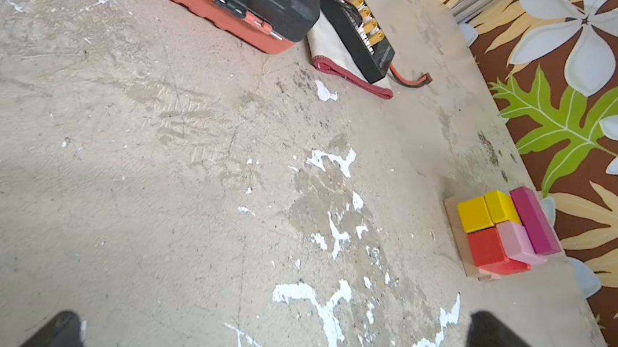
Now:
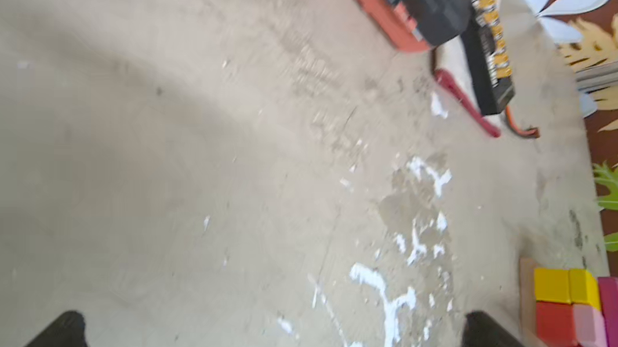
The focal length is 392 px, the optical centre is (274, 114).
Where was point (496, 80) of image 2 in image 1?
[372, 47]
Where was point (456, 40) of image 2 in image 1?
[321, 24]
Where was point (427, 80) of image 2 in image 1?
[307, 71]
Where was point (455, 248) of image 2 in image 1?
[378, 220]
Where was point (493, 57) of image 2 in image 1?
[362, 28]
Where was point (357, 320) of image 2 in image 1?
[294, 342]
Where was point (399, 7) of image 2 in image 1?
[248, 16]
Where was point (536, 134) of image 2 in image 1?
[428, 79]
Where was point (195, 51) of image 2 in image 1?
[20, 145]
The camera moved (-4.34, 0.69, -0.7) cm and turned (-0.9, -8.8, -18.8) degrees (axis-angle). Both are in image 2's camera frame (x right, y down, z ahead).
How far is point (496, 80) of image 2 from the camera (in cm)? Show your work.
Same point in image 1: (372, 47)
Lens distortion: small
Corrected for the turn = (372, 47) rotated by (0.9, 8.8, 18.8) degrees = (457, 84)
Shift in x = 457 − 496 = -39 px
Pixels from centre = 457 − 274 = 183 px
Depth = (focal length × move right − pixels from centre × move ahead) ÷ shift = (392 × (-4.34) − 183 × (-0.7)) ÷ (-39) = (-1701.28 − (-128.1)) ÷ (-39) = -1573.18 ÷ (-39) = 40.3 cm
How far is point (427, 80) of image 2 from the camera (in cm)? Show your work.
Same point in image 1: (307, 71)
Lens distortion: small
Corrected for the turn = (307, 71) rotated by (0.9, 8.8, 18.8) degrees = (382, 87)
Shift in x = 382 − 427 = -45 px
Pixels from centre = 382 − 274 = 108 px
Depth = (focal length × move right − pixels from centre × move ahead) ÷ shift = (392 × (-4.34) − 108 × (-0.7)) ÷ (-45) = (-1701.28 − (-75.6)) ÷ (-45) = -1625.68 ÷ (-45) = 36.1 cm
